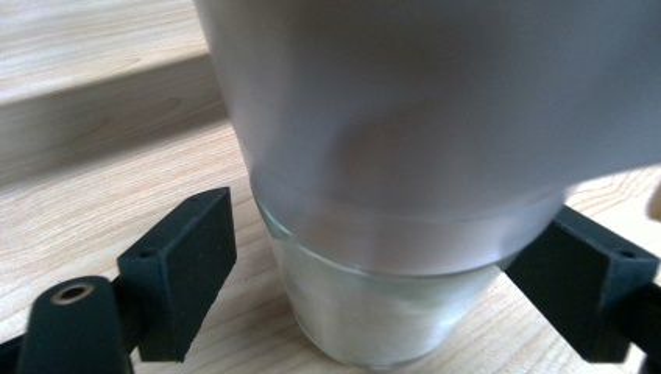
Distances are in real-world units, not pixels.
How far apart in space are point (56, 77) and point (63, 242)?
0.157m

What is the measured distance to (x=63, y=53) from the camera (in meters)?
0.276

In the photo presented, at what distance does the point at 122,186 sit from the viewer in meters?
0.192

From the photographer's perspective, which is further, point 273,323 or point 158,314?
point 273,323

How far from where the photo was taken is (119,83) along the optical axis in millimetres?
251

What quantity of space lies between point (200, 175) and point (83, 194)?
0.212 feet

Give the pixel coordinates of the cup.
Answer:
[406,194]

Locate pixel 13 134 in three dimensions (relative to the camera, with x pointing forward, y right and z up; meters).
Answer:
(0.216, -0.204, 0.034)

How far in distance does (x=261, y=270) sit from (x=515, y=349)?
11.3 cm

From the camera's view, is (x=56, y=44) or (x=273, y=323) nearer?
(x=273, y=323)

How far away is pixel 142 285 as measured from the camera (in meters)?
0.064

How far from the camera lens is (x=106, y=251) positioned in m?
0.167

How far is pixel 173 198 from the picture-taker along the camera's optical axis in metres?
0.186

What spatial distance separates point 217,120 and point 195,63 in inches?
2.97

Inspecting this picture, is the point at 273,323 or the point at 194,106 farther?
the point at 194,106

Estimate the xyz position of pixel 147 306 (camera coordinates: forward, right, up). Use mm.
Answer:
(65, -35, -23)

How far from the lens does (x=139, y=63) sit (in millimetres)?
267

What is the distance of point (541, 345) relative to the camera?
0.136m
